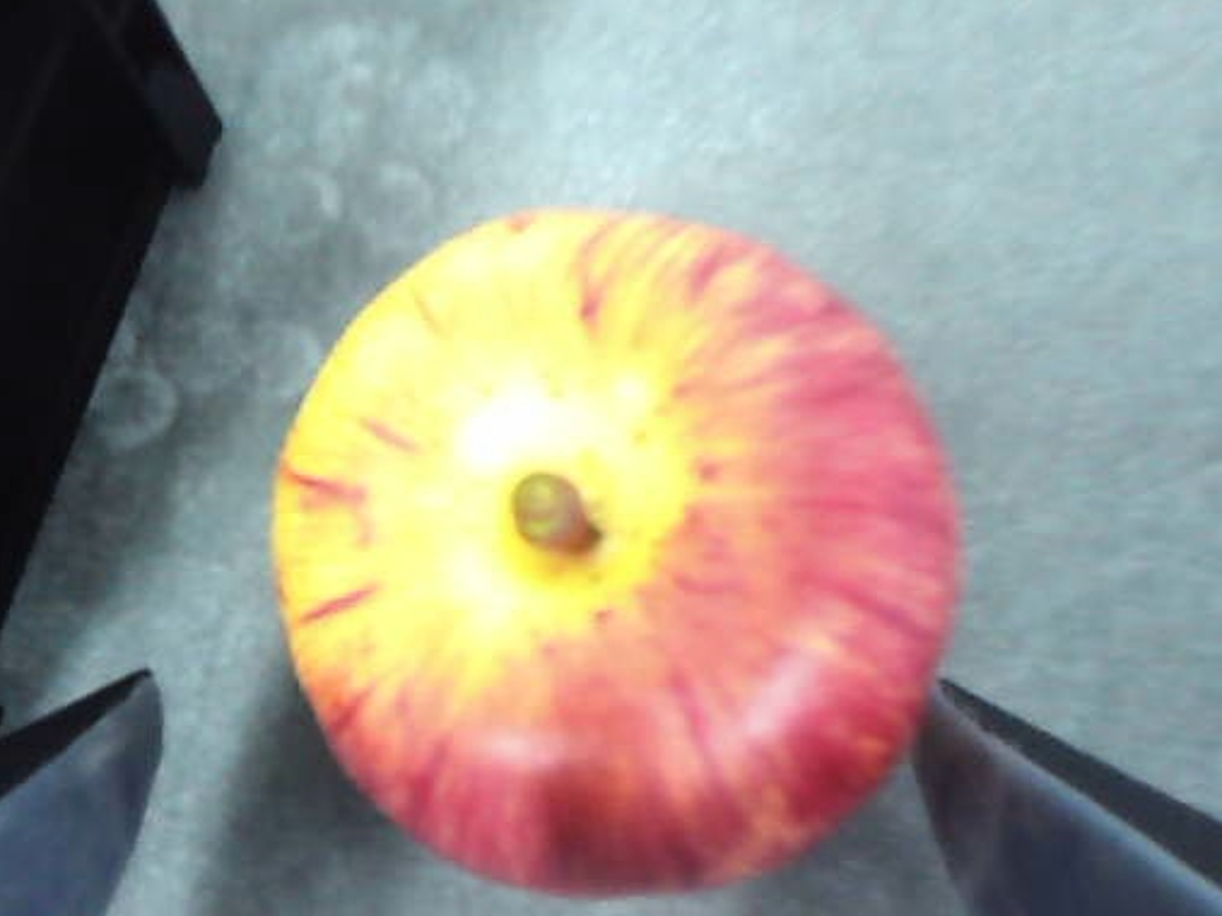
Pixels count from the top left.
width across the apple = 6.5cm
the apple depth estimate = 9.9cm
